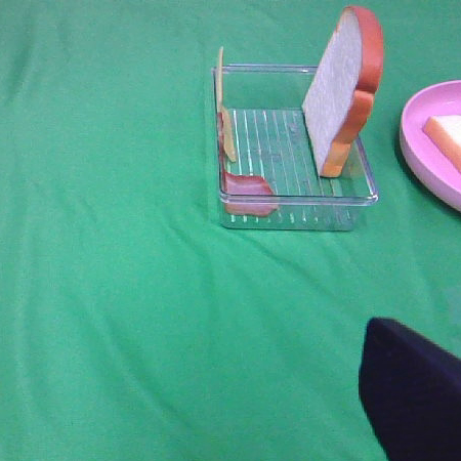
Q1. Tell me the sideways offset of the bread slice at pixel (338,101) relative to the end effector.
A1. right: 15.3cm

Q2. Left/right offset of the green cloth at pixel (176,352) with respect to the end effector?
A2. right: 0.4cm

Q3. quick one: wrist camera frame, up or down for the fingers to point at the bread slice at pixel (338,101)
A3. up

Q4. From where this photo was taken, how far away is the bread slice at pixel (338,101)?
A4. 46.3cm

Q5. remaining TCP advance to the green cloth?
A5. 22.2cm

